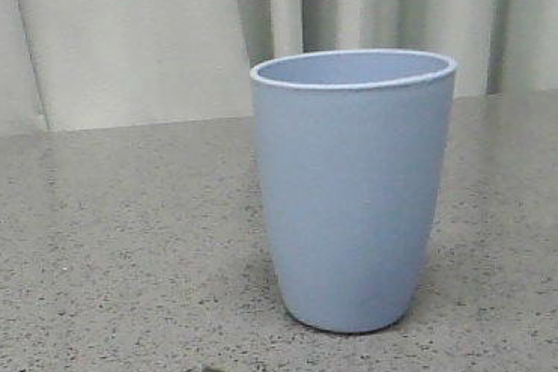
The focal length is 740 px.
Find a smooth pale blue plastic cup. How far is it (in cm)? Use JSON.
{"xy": [351, 122], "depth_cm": 25.6}
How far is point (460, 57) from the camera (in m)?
0.679
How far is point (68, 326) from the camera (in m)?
0.329
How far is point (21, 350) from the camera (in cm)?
31.2
